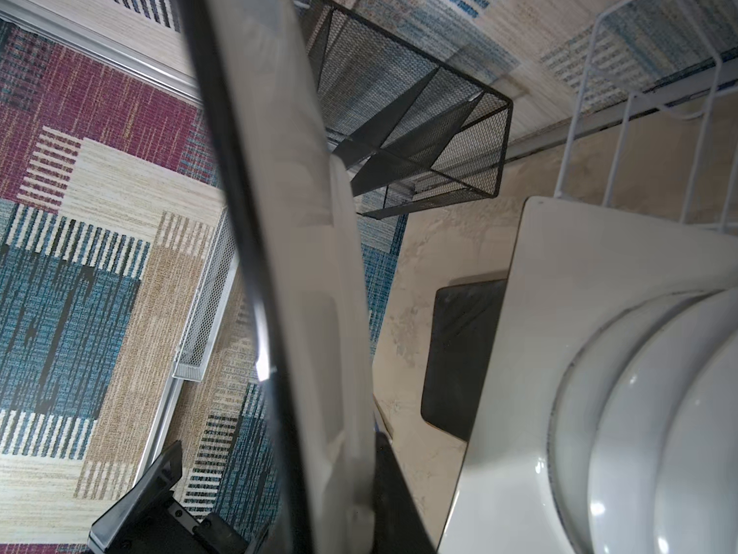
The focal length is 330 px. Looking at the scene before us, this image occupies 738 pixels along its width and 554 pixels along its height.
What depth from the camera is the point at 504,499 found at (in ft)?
0.59

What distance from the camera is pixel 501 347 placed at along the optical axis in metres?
0.19

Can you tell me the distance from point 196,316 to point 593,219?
2.116 ft

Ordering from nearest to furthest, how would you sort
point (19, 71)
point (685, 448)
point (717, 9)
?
1. point (685, 448)
2. point (717, 9)
3. point (19, 71)

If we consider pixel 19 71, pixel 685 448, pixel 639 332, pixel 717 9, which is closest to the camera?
pixel 685 448

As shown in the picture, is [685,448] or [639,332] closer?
[685,448]

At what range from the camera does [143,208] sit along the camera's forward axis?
24.06 inches

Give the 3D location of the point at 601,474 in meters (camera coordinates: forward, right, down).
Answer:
(0.165, 0.108, 0.086)

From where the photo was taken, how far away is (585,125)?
1.437 feet

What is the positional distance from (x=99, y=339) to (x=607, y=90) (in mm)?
869

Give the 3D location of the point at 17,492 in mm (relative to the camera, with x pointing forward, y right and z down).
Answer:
(547, -617, 353)

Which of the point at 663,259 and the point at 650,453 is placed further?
the point at 663,259

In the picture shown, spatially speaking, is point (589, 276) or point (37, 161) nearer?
point (589, 276)

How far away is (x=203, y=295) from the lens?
0.63 meters

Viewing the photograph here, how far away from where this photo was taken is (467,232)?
0.58 m

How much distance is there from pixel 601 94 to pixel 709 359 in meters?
0.38

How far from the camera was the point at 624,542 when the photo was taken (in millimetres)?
157

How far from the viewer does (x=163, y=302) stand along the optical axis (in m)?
0.63

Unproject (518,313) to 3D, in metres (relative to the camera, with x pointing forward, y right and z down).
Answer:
(0.186, 0.080, 0.018)

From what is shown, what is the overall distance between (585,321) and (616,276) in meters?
0.03

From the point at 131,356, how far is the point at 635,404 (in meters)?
0.74

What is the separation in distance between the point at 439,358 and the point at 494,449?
14.03 inches

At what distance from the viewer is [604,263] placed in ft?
0.60
